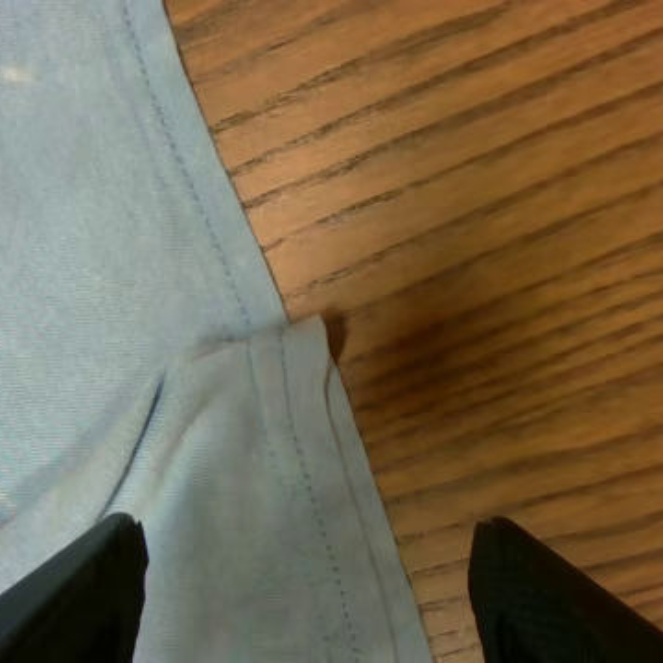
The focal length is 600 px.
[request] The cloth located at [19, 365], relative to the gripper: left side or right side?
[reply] left
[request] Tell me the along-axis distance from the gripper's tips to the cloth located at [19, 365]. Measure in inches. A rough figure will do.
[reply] 2
